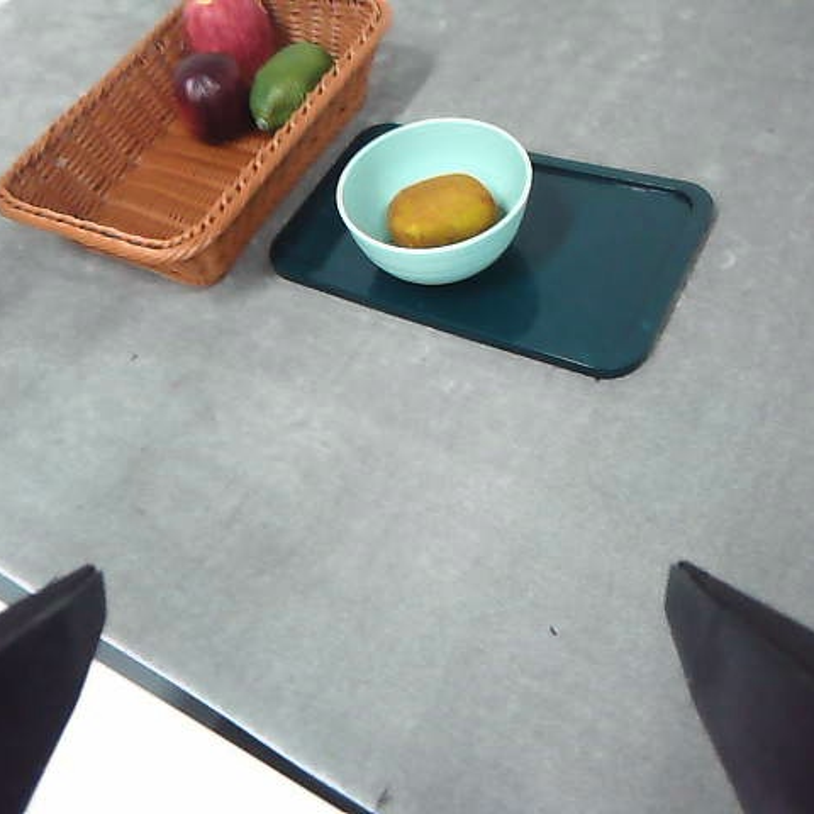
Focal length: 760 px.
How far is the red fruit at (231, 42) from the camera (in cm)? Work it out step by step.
Physical size ~ 6.8 cm
Opposite edges: (187, 42), (273, 42)
Size in the image = 273 - 187 = 86 px
Depth = focal length * physical size / size in the image = 760 * 6.8 / 86 = 60.1 cm
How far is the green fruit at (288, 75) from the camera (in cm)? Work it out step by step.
Physical size ~ 7.2 cm
Opposite edges: (253, 116), (316, 45)
Size in the image = sqrt((316 - 253)**2 + (116 - 45)**2) = 95 px
Depth = focal length * physical size / size in the image = 760 * 7.2 / 95 = 57.6 cm
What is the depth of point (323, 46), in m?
0.629
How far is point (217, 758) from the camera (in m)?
0.362
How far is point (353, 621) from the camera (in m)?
0.384
